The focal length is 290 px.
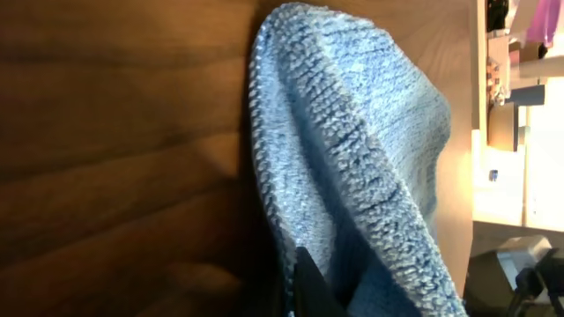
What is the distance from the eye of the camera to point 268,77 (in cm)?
8.5

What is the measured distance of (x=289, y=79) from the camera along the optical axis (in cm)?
8.6

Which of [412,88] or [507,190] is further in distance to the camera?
[507,190]

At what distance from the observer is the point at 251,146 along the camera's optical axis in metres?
0.09

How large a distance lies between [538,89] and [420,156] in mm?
1447

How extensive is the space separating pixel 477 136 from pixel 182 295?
1070 millimetres

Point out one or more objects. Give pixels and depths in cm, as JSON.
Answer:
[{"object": "cloth", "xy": [353, 158], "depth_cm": 8.7}]

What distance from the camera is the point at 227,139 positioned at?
81mm

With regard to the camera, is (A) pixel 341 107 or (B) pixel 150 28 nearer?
(B) pixel 150 28

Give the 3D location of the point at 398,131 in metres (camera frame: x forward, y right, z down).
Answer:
(0.181, 0.073, -0.017)

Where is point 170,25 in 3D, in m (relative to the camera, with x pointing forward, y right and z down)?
(0.067, -0.027, -0.031)

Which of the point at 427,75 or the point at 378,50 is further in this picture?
the point at 427,75

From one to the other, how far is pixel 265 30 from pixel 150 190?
55 mm

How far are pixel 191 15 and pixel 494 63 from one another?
111.1 cm

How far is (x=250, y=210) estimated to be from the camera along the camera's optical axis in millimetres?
89

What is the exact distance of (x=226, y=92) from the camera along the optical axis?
0.08 metres

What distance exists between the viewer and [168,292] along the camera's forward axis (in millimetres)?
68

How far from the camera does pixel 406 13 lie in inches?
8.74
